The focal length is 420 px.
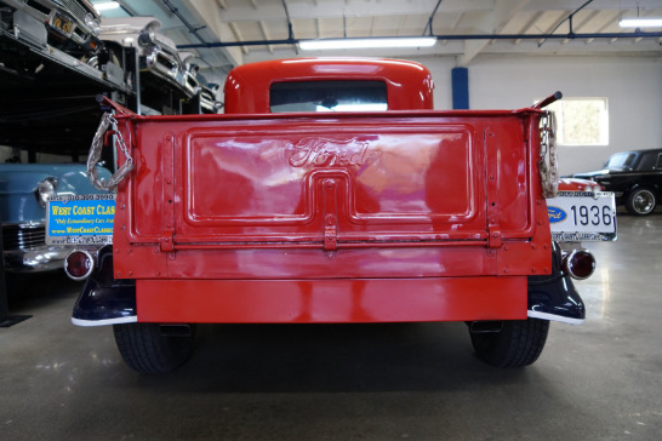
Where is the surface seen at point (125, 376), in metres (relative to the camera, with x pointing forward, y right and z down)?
(2.24, -1.08, 0.82)

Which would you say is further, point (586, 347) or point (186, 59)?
point (186, 59)

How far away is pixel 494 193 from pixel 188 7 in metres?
8.69

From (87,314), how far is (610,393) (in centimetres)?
240

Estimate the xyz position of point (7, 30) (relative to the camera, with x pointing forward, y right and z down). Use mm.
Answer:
(3299, -2543, -1493)

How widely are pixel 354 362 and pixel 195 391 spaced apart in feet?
2.76

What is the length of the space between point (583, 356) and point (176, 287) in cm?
228

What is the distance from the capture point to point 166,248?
1696 millimetres

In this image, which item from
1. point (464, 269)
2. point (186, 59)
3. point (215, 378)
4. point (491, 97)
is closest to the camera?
point (464, 269)

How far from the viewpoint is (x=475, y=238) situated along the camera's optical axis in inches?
66.8

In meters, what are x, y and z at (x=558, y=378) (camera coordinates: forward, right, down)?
(2.19, 1.16, 0.81)

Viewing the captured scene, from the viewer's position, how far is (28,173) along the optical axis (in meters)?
3.44

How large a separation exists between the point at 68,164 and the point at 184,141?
2.85 meters

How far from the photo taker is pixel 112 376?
7.36ft

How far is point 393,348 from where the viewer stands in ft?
8.46

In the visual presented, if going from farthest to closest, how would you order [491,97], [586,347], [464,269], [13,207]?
[491,97] > [13,207] > [586,347] > [464,269]

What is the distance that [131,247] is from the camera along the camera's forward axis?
1725 millimetres

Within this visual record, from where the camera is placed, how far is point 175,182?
174 centimetres

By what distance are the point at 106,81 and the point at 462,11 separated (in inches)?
360

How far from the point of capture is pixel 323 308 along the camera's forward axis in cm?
172

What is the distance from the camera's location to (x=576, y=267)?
1.74 m

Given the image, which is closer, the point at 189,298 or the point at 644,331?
the point at 189,298

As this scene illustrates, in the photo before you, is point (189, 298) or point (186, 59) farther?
point (186, 59)
